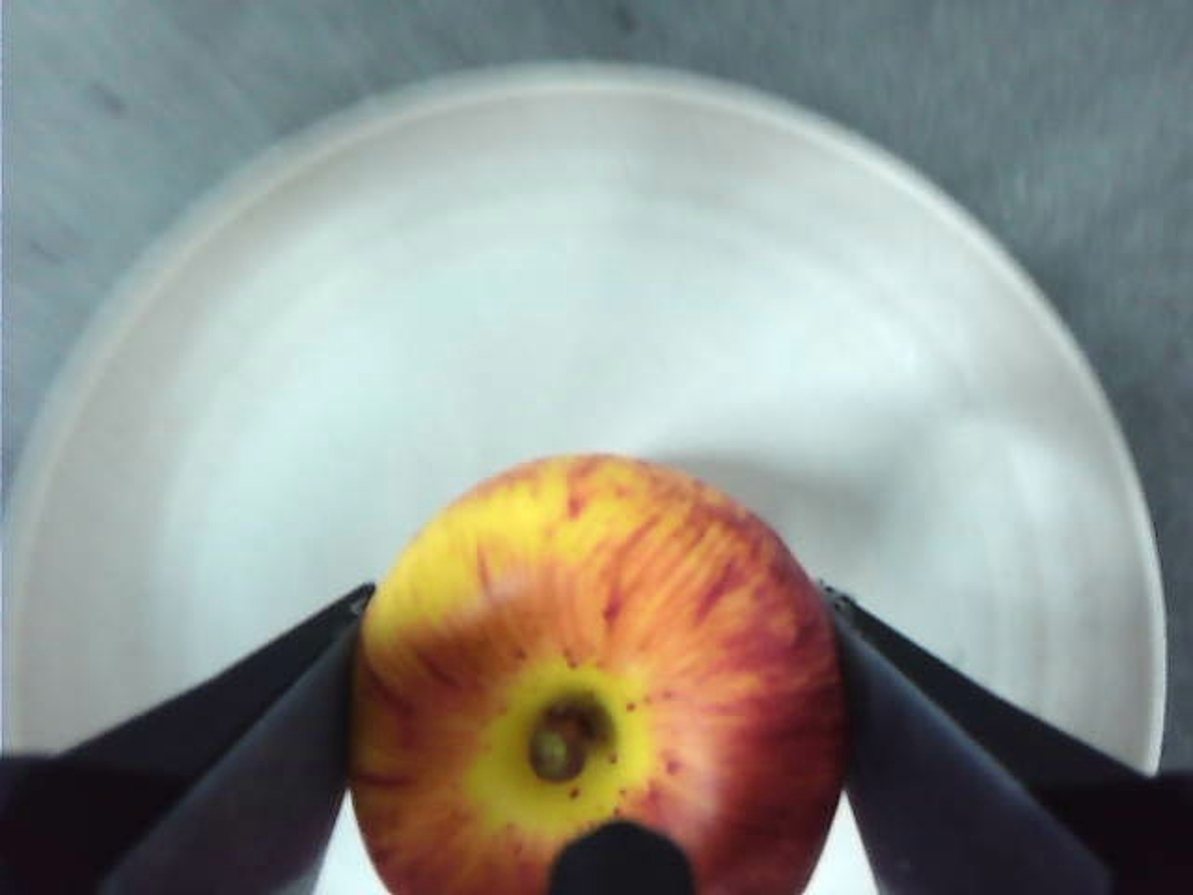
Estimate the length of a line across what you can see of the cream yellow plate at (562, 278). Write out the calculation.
Real size ≈ 22.0 cm
Edge pixels: (46, 403), (1114, 422)
Size in the image = √((1114 − 46)² + (422 − 403)²) = 1068 px
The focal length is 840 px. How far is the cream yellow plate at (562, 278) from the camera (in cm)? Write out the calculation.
Distance = focal length × real size / size in the image = 840 × 22.0 / 1068 = 17.3 cm
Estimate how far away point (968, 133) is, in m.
0.170
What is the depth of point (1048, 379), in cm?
15.3
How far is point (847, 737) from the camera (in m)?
0.110
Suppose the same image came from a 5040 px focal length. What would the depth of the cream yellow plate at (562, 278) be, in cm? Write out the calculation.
Distance = focal length × real size / size in the image = 5040 × 22.0 / 1068 = 103.8 cm
